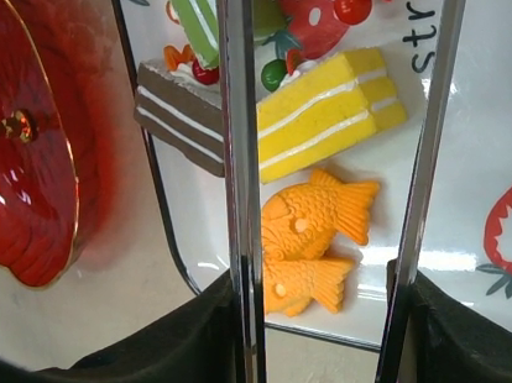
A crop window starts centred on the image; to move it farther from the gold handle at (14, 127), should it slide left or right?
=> right
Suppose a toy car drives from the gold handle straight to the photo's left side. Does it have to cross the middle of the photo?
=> no
